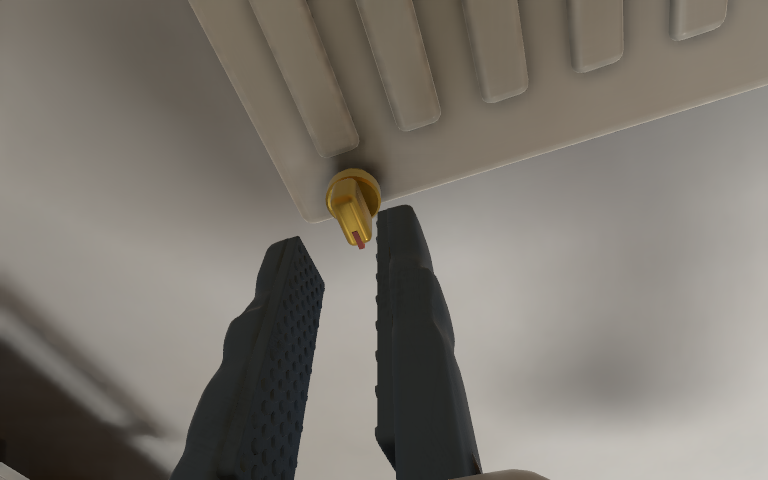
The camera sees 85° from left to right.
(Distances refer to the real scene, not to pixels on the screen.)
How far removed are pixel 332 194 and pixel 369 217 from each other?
0.02 metres

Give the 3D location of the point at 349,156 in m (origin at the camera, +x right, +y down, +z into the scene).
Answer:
(-0.014, -0.034, 0.173)

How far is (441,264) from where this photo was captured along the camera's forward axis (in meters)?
0.32

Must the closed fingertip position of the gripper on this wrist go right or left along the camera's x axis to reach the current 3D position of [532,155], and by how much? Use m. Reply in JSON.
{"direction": "right", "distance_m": 0.061}

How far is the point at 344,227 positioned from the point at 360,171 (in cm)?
2.6

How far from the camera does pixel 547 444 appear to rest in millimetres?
462

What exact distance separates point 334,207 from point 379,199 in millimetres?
23

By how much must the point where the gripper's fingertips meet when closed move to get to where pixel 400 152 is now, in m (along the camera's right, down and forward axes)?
(0.006, -0.035, 0.036)

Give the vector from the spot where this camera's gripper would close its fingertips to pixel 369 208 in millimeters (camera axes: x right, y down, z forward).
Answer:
(-6, -12, 32)

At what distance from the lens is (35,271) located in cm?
31.5

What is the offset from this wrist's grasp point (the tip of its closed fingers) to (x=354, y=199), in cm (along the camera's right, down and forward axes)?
(-1.1, -1.4, 1.3)

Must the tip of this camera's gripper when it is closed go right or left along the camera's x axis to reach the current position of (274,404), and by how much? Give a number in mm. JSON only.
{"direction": "left", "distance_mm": 25}

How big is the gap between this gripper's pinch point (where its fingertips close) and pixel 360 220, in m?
0.02

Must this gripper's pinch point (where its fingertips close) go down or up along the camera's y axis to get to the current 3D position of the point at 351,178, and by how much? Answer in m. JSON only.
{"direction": "up", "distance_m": 0.023}

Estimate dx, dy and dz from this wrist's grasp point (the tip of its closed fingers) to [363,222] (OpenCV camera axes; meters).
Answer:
(-0.008, -0.006, 0.018)

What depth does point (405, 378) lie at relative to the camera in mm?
76

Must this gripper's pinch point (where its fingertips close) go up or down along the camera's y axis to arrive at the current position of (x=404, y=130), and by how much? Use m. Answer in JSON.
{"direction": "up", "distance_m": 0.042}

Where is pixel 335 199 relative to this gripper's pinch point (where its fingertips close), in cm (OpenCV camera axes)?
(-1.8, -1.4, 1.3)

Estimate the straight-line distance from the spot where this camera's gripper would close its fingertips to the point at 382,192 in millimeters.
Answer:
50

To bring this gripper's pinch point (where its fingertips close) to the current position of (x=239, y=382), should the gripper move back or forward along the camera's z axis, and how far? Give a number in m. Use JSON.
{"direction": "back", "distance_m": 0.048}
